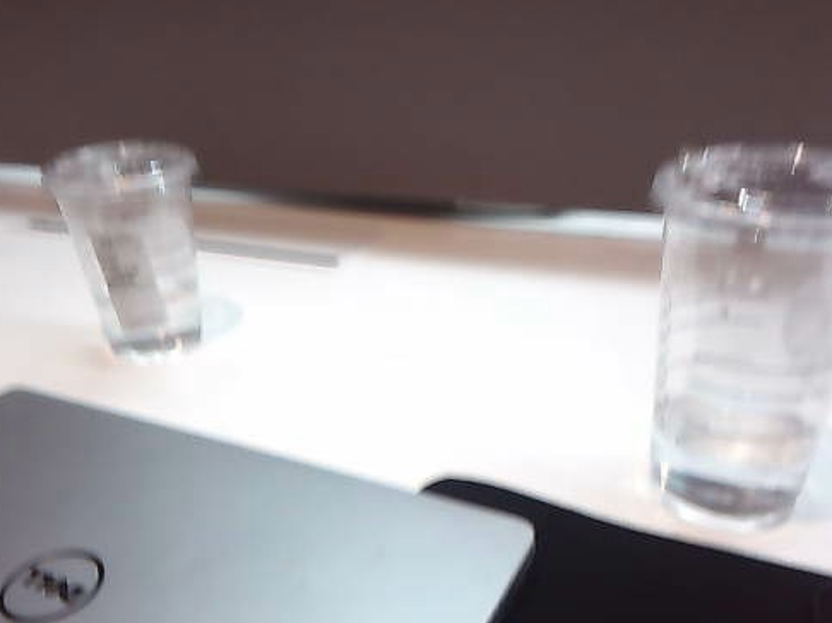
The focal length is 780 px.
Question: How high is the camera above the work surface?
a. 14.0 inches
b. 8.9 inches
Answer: b. 8.9 inches

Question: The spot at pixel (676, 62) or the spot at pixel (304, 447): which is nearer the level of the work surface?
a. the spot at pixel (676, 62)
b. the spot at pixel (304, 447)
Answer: b. the spot at pixel (304, 447)

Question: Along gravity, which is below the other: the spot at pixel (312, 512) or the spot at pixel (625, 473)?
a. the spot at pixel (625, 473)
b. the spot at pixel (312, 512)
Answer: a. the spot at pixel (625, 473)

